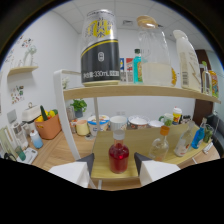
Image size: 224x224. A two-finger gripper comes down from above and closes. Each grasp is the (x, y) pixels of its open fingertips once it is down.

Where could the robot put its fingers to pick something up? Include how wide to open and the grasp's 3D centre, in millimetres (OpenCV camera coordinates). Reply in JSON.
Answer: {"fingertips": [[110, 138], [129, 157]], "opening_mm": 61, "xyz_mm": [11, 58, 140]}

